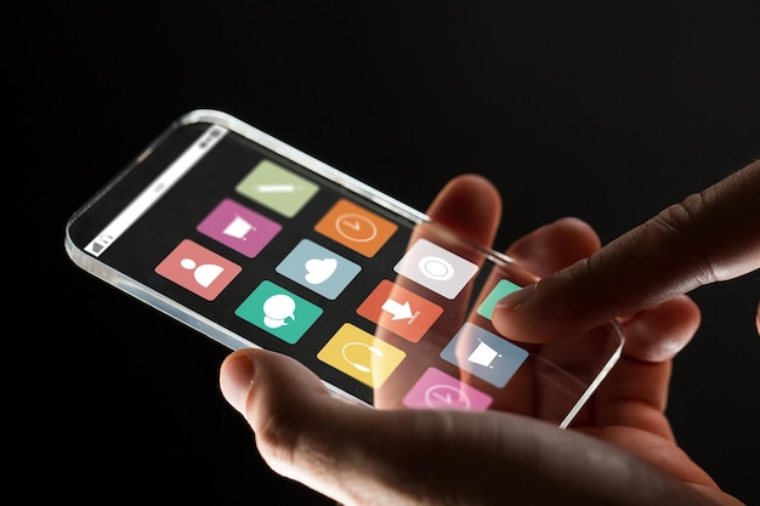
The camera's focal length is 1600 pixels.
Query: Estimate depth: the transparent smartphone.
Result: The transparent smartphone sits about 36 cm away.
